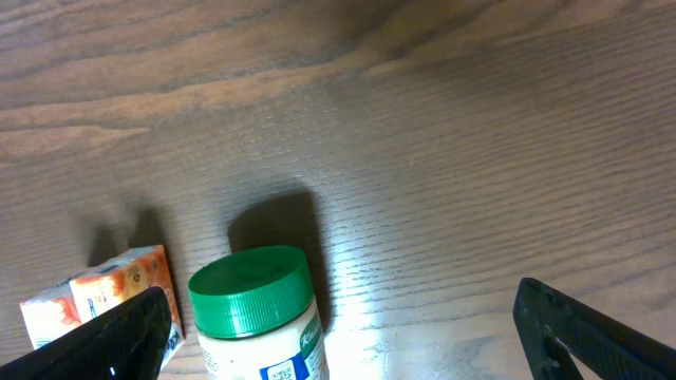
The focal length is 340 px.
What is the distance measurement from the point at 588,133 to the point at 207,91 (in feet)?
0.743

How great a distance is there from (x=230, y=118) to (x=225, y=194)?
4.8cm

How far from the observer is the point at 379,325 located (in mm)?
228

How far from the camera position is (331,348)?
0.766 ft

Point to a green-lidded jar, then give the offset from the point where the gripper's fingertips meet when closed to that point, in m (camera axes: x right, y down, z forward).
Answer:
(254, 301), offset (-0.038, 0.019, 0.067)

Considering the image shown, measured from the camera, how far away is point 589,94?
193 mm

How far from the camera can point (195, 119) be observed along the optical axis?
0.694 feet

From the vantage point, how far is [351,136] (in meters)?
0.207

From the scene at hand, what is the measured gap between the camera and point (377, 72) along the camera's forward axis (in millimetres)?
199

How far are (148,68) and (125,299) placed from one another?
13.6cm

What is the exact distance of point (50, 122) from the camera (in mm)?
219

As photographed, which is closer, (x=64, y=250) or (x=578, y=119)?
(x=578, y=119)

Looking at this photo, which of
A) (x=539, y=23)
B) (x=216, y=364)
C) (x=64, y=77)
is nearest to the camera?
(x=216, y=364)

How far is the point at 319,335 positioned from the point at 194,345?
0.357ft

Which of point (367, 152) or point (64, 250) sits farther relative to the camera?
point (64, 250)

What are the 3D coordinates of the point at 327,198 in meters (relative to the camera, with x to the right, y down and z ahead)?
(-0.004, 0.007, 0.215)

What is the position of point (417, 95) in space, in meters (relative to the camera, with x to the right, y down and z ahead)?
(0.048, -0.054, 0.200)

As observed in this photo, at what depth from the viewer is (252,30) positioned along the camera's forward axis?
7.85 inches
